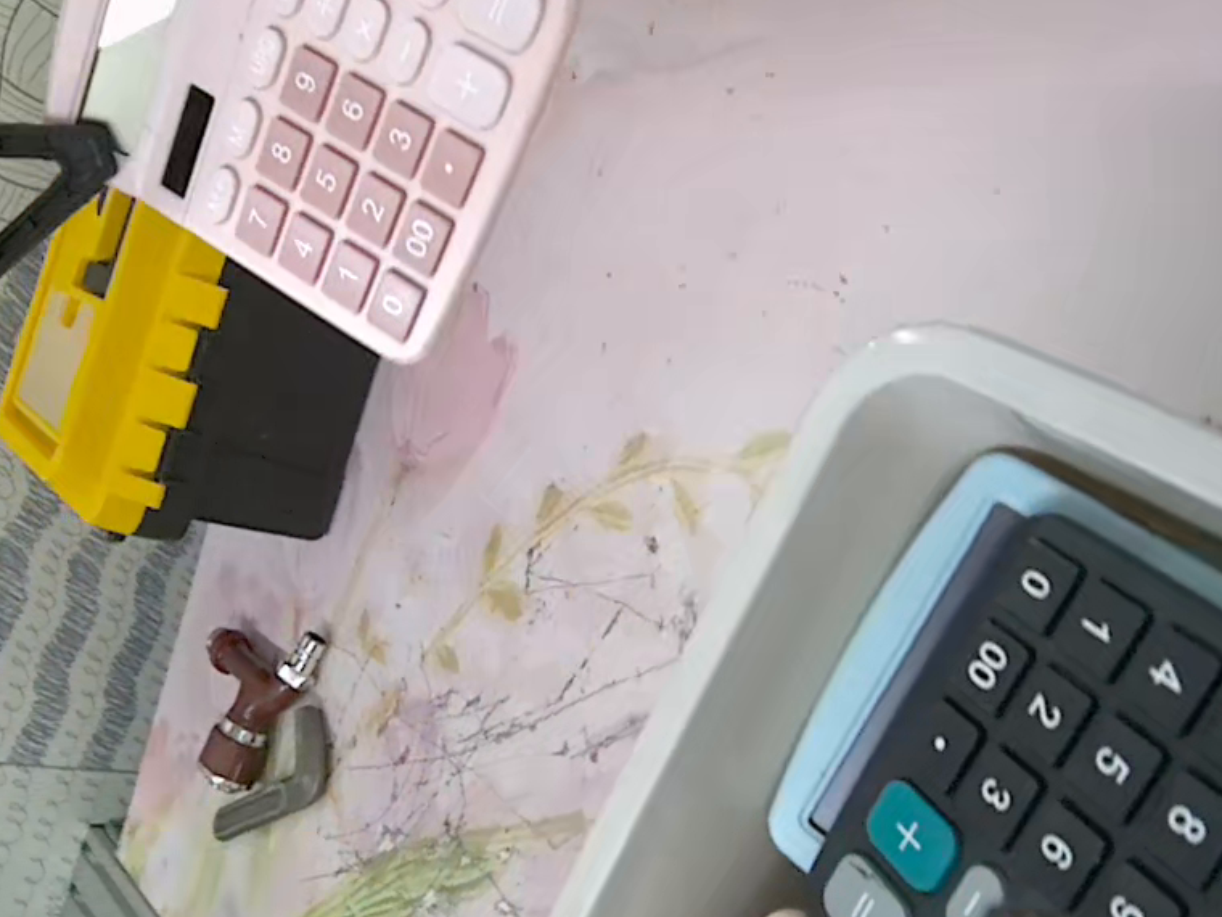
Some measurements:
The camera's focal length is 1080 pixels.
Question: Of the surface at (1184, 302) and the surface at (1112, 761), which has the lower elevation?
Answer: the surface at (1184, 302)

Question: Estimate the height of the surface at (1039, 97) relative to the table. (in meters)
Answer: 0.00 meters

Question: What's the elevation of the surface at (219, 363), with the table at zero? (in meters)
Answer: 0.12 meters

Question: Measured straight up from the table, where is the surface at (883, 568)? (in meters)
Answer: 0.10 meters

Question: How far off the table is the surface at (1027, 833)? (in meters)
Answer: 0.11 meters

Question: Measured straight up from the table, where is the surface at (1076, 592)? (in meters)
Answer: 0.11 meters

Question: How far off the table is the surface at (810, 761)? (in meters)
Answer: 0.10 meters

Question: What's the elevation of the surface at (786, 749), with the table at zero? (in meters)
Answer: 0.10 meters

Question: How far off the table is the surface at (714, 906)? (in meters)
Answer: 0.10 meters

